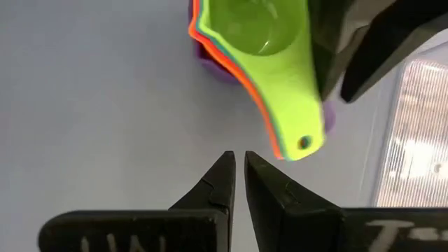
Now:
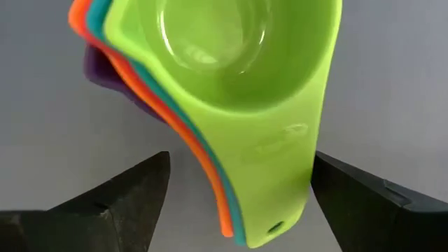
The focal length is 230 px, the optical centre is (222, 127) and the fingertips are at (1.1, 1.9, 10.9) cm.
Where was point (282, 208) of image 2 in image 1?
[302, 122]
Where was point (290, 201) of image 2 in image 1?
[306, 114]
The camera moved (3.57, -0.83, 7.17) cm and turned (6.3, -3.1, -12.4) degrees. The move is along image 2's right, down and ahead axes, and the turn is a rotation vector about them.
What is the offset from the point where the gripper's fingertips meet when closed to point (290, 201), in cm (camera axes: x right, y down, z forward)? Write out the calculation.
In image 1: (306, 114)
Lens distortion: small
Without the rotation = (306, 114) rotated by (-6.3, 3.1, 12.4) degrees = (319, 159)
Parallax in y = 159 - 201 = -42 px
Pixels from centre = 159 - 127 = 32 px
Depth = (focal length * move down - pixels from centre * move ahead) / parallax = (230 * (-0.83) - 32 * 7.17) / (-42) = (-190.9 - 229.44) / (-42) = -420.34 / (-42) = 10.0 cm
Right of the camera = (x - centre x) * depth / focal length = (290 - 222) * 10.0 / 230 = 3.0 cm
Down from the camera = (y - centre y) * depth / focal length = (201 - 127) * 10.0 / 230 = 3.2 cm
Offset = (right, down, depth) - fingertips = (3.0, 3.2, 10.0) - (1.1, 1.9, 10.9) = (1.9, 1.3, -0.9) cm
Would closing now pinch that exact spot? yes
